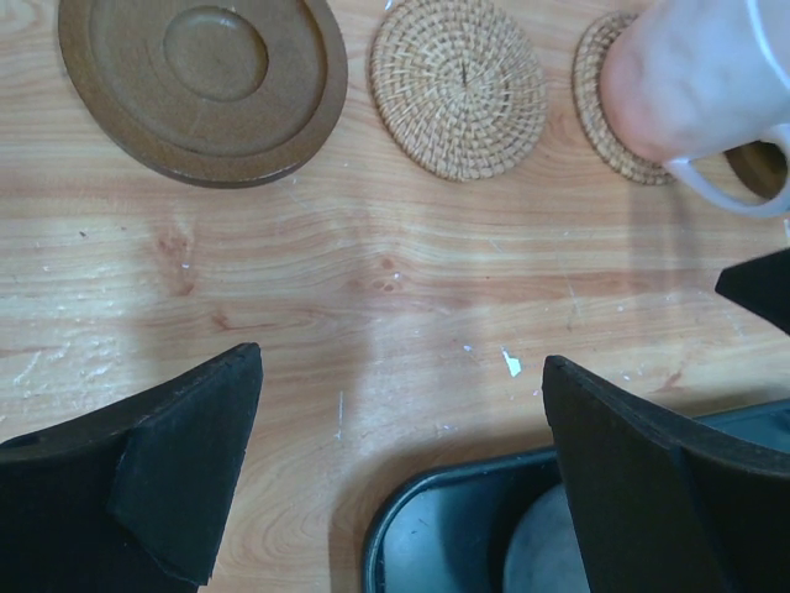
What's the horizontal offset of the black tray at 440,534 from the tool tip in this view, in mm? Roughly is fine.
19 millimetres right
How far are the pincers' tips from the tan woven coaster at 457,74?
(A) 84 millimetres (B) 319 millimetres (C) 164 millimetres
(C) 164 millimetres
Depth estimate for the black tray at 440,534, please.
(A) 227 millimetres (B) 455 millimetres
(A) 227 millimetres
